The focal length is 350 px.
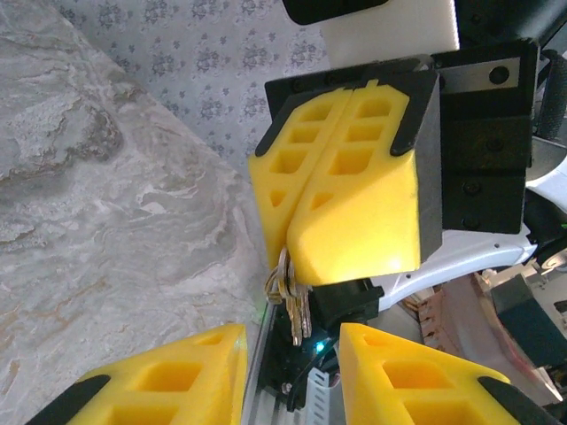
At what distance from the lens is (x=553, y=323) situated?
631 millimetres

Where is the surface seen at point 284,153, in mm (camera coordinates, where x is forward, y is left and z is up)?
(100, -1, 17)

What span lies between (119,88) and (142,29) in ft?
0.45

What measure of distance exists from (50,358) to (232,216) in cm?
32.7

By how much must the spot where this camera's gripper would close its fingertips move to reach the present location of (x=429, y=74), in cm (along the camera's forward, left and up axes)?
(0.4, -4.0, 7.3)

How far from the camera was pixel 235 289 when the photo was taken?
0.47 meters

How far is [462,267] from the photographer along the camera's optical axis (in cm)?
37.9

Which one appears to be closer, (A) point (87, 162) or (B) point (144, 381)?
(B) point (144, 381)

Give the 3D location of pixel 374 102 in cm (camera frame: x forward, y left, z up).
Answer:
(10.0, -2.7, 3.2)

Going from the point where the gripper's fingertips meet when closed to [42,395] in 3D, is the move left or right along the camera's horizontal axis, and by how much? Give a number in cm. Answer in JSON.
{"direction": "left", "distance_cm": 17.9}

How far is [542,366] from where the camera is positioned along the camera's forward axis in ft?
2.15

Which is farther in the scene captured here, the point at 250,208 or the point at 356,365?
the point at 250,208

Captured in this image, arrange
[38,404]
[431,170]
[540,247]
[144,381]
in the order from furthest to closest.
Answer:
[540,247] > [38,404] > [431,170] > [144,381]

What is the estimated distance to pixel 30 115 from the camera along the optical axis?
39.2 centimetres

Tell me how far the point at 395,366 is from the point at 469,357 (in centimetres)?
71.9

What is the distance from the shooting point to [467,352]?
66.6 centimetres

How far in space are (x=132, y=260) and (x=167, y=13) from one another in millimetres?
436

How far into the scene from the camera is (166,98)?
2.121 feet

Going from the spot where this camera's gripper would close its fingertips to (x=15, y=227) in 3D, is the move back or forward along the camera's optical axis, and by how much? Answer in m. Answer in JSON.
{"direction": "forward", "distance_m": 0.217}

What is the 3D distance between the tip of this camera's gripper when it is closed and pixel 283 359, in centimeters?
37.0

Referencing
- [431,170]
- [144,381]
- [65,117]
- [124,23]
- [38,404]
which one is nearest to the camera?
[144,381]

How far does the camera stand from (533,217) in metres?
0.38

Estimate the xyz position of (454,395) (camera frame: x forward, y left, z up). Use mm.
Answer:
(58, -29, -31)

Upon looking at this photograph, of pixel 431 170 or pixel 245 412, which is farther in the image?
pixel 245 412

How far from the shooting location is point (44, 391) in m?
0.26

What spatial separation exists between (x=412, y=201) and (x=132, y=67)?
0.68m

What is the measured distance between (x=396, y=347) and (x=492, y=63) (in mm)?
86
